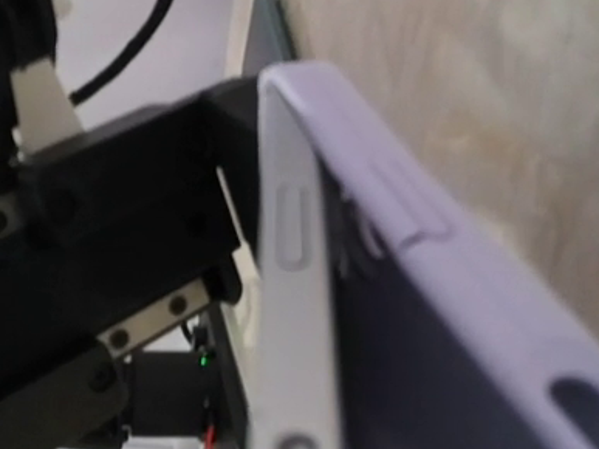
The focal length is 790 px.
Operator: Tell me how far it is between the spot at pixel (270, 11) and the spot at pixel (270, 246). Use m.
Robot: Around 0.368 meters
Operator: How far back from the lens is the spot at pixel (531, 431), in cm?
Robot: Around 6.5 centimeters
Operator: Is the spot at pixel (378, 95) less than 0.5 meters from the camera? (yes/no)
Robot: Yes
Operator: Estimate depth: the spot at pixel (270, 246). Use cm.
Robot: Around 8.8 centimeters
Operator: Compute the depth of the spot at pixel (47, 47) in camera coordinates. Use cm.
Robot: Around 17.0 centimeters
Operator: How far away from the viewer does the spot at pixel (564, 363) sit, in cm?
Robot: Around 6.9 centimeters
